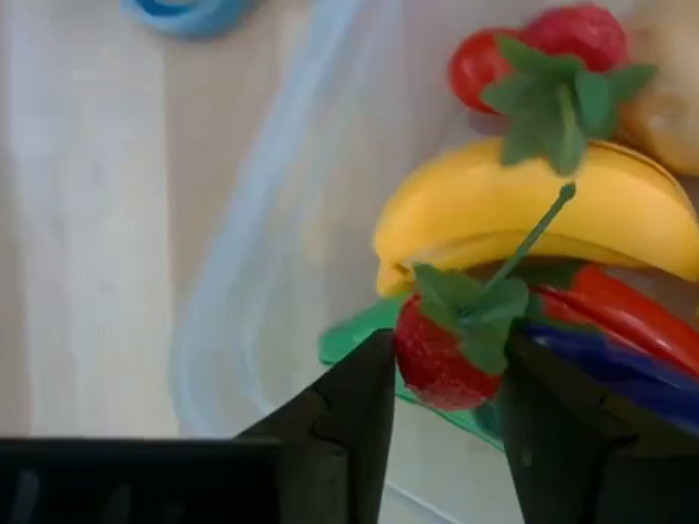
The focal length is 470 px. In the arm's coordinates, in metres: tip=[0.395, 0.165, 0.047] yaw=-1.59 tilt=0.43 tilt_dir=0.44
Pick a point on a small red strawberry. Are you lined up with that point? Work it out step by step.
Small red strawberry: at (443, 357)
Going straight down, the gripper lands at: (446, 349)
Offset right in the image: about 0.002 m
Offset up in the image: about 0.001 m
Image right, in the arm's axes = (cos(yaw), sin(yaw)) = (cos(-1.59), sin(-1.59)) = (-0.019, -1.000)
Image up, in the arm's axes = (-sin(yaw), cos(yaw)) = (1.000, -0.019)
Move = offset right * image right + offset up * image up = 0.002 * (-0.019, -1.000) + 0.001 * (1.000, -0.019) = (0.001, -0.002) m
Goal = tip + move = (0.395, 0.165) + (0.001, -0.002) = (0.396, 0.163) m
Length of the move = sqrt(0.001^2 + (-0.002)^2) = 0.002 m
Lined up (within 0.02 m)? 0.002 < 0.02, so yes
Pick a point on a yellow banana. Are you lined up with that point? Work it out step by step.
Yellow banana: at (545, 205)
Going straight down, the gripper lands at: (446, 349)
Offset right in the image: about 0.024 m
Offset up in the image: about 0.034 m
Image right, in the arm's axes = (cos(yaw), sin(yaw)) = (cos(-1.59), sin(-1.59)) = (-0.019, -1.000)
Image up, in the arm's axes = (-sin(yaw), cos(yaw)) = (1.000, -0.019)
Move = offset right * image right + offset up * image up = 0.024 * (-0.019, -1.000) + 0.034 * (1.000, -0.019) = (0.034, -0.025) m
Goal = tip + move = (0.395, 0.165) + (0.034, -0.025) = (0.429, 0.140) m
Length of the move = sqrt(0.034^2 + (-0.025)^2) = 0.042 m
Lined up (within 0.02 m)? 0.042 >= 0.02, so no
